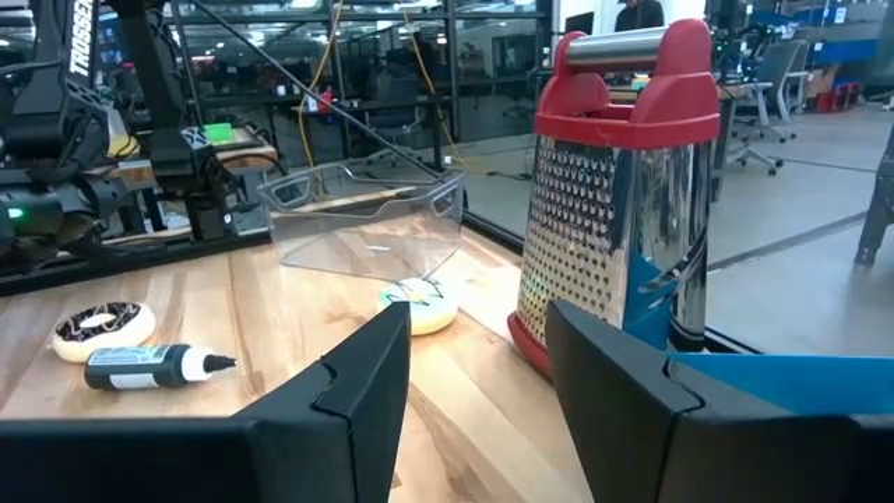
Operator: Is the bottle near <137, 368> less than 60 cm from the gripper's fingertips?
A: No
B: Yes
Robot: B
